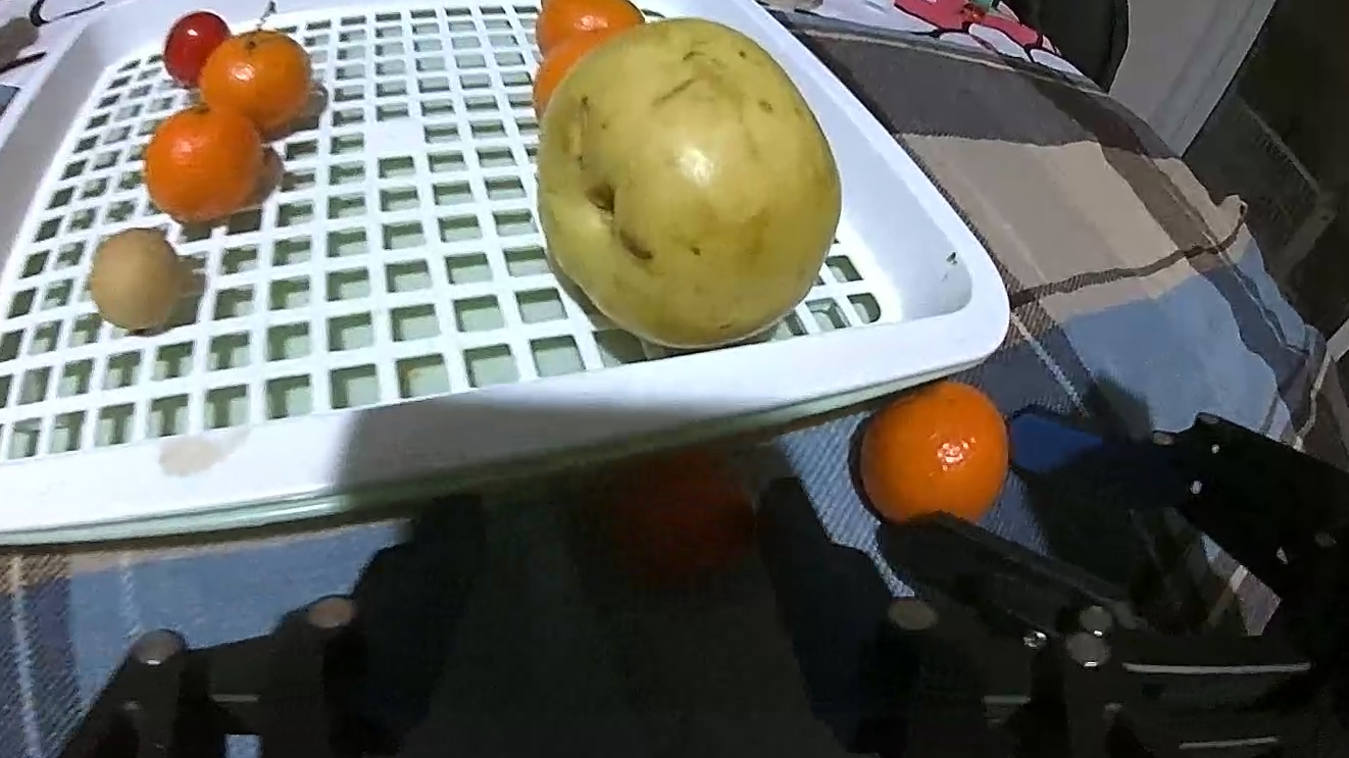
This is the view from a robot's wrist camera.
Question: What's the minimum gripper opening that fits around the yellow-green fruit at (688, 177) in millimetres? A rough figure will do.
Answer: 65 millimetres

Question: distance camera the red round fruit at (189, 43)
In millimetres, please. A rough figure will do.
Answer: 174 millimetres

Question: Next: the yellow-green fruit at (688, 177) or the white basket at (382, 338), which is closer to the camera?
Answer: the yellow-green fruit

